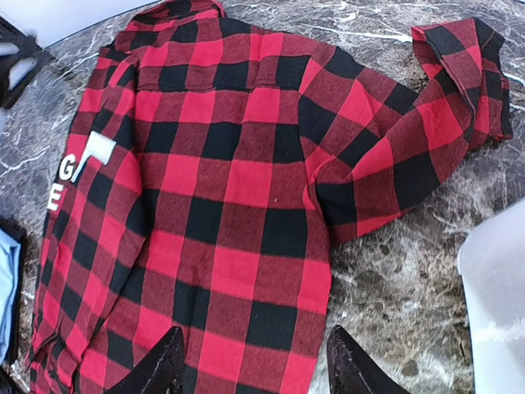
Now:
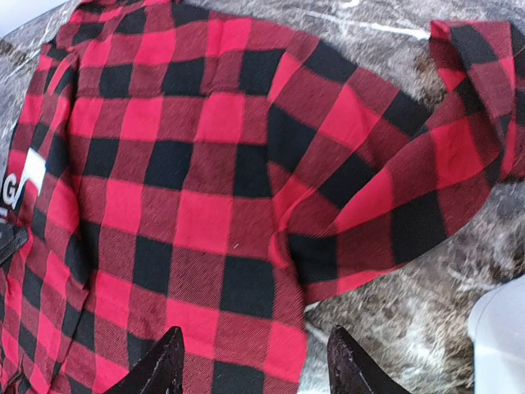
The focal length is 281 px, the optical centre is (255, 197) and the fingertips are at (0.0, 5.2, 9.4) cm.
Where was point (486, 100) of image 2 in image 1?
[456, 79]
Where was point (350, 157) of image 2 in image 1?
[361, 132]
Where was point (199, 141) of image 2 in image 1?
[246, 123]
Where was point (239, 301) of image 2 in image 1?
[277, 245]
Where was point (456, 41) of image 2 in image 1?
[430, 40]
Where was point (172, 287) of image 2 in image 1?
[221, 236]
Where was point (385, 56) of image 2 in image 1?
[375, 56]
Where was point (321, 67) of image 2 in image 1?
[338, 68]
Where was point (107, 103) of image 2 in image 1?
[165, 95]
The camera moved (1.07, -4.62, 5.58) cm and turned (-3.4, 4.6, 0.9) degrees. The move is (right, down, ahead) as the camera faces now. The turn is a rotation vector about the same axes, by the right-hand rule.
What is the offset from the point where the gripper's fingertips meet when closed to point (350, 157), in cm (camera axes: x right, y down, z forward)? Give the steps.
Same point in image 1: (361, 132)
Lens distortion: too large to triangulate
Depth: about 18.2 cm
Right of the camera: about 6.5 cm
Down from the camera: about -2.7 cm
Offset = (right, down, depth) - fingertips = (6.5, -2.7, 18.2) - (0.0, 5.2, 9.4) = (6.5, -7.9, 8.8) cm
Between the fingers? no
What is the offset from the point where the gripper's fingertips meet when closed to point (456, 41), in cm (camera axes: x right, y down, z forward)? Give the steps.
Same point in image 1: (430, 40)
Lens distortion: too large to triangulate
Depth: about 14.8 cm
Right of the camera: about 14.8 cm
Down from the camera: about -11.5 cm
Offset = (right, down, depth) - fingertips = (14.8, -11.5, 14.8) - (0.0, 5.2, 9.4) = (14.8, -16.7, 5.4) cm
Between the fingers? no
